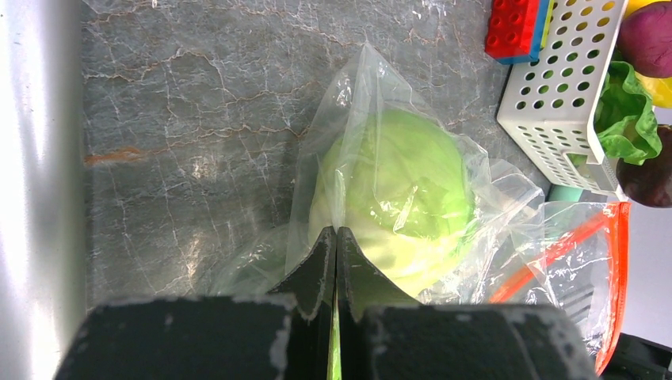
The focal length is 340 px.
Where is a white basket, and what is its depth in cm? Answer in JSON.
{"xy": [554, 86], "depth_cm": 29.6}
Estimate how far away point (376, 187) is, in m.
0.150
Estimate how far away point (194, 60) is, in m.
0.156
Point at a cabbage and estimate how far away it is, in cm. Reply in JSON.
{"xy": [402, 205], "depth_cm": 15.0}
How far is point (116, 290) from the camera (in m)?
0.151
